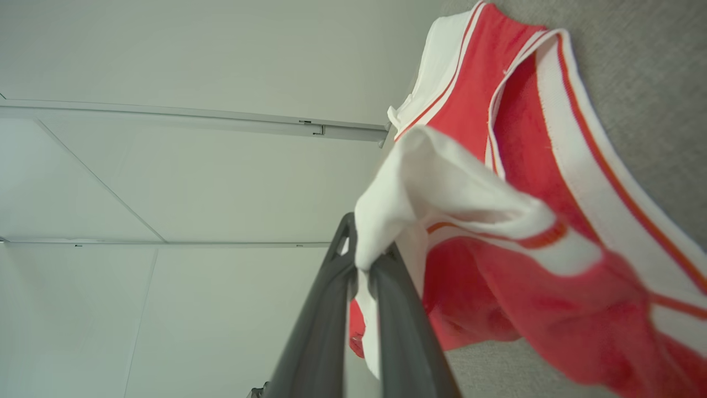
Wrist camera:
[request] Work out how far the spot at (210, 231) is from the camera's viewpoint. In cm, please. A rough figure will do. Format: JSON
[reply] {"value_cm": 110}
[request] Guess how far the spot at (494, 382) is from the lens. In cm, please. A rough figure will do. Format: JSON
[reply] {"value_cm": 18}
[request] Depth to the spot at (78, 68), please. In cm, please. A rough figure will do. Format: JSON
[reply] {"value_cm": 48}
